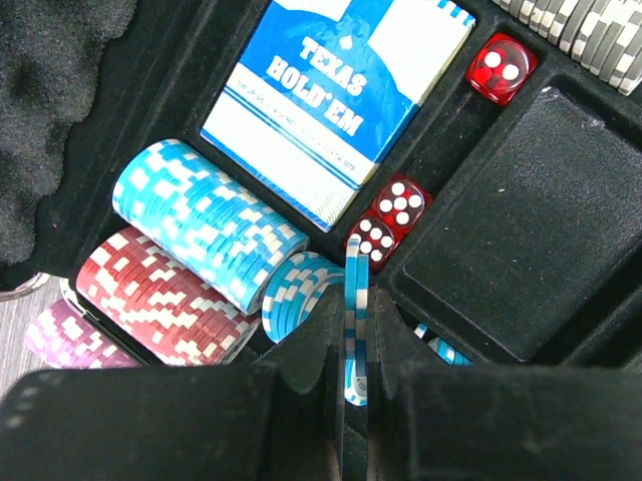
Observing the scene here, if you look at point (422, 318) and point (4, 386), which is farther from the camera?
point (4, 386)

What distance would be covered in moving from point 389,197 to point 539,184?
0.06 meters

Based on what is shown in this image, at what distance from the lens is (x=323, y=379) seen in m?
0.07

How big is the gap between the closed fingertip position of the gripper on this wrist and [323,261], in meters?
0.03

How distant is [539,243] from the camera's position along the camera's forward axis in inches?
6.42

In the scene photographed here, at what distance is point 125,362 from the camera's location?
0.678 feet

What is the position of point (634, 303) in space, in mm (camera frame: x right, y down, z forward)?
(109, 22, 140)

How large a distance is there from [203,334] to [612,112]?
0.17 m

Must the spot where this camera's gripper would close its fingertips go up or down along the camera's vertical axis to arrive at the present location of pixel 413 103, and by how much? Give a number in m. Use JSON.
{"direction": "up", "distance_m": 0.066}

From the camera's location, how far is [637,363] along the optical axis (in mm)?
128

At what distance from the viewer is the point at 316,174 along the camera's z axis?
16.4 centimetres

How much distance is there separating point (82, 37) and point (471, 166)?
14.3cm

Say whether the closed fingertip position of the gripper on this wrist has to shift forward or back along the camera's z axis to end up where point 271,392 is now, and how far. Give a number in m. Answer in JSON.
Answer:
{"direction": "back", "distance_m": 0.108}

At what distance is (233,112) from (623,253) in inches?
6.24

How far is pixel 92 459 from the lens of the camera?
31 mm

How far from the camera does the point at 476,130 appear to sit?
6.33 inches

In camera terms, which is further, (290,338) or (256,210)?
(256,210)

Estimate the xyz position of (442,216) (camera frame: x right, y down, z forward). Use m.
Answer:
(0.050, -0.010, 0.172)

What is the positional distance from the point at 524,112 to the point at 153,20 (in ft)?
0.44

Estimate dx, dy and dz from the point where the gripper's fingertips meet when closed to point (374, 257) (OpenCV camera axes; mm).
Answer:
(10, -12, 14)

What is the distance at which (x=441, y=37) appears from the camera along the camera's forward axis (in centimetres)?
14.0

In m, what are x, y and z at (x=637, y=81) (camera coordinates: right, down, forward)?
(0.098, -0.049, 0.125)

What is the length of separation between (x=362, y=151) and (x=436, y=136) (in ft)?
0.11

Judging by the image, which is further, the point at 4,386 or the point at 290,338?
the point at 4,386

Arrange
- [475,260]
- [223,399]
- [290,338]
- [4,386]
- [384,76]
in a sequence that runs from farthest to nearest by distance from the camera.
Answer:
[4,386] > [475,260] > [384,76] > [290,338] > [223,399]

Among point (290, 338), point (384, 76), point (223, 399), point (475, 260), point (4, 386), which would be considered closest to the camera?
point (223, 399)

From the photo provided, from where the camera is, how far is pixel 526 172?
0.16 m
